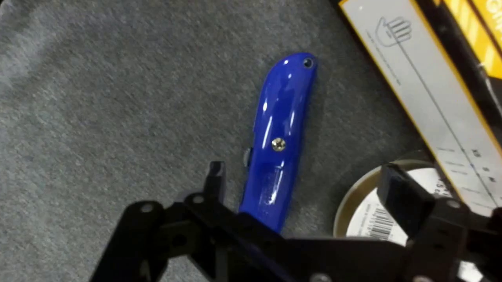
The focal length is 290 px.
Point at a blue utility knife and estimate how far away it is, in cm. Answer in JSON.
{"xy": [278, 117], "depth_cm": 17.8}
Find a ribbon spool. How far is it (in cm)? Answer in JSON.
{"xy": [363, 193], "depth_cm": 18.6}
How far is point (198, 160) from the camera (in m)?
0.19
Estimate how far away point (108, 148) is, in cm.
19.0
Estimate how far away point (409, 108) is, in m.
0.16
